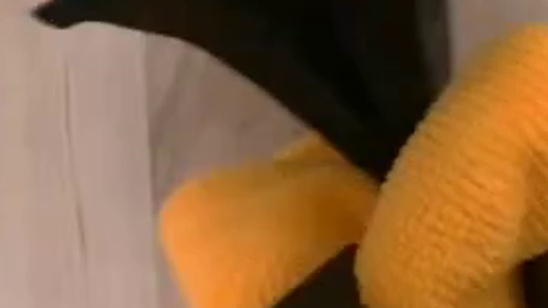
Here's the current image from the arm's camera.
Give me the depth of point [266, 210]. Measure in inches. 4.9
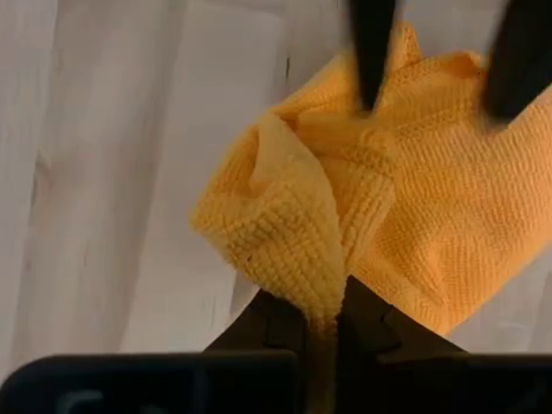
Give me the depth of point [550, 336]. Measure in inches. 7.0
